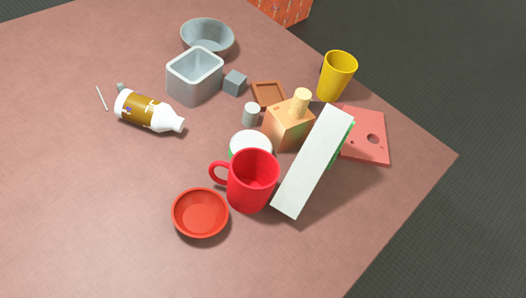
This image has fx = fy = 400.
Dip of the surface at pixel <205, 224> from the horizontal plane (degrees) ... 0
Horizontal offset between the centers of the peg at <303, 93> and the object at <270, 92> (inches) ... 4.7
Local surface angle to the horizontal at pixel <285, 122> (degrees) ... 1
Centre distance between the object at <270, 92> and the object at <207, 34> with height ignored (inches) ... 8.0
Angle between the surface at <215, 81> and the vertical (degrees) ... 0
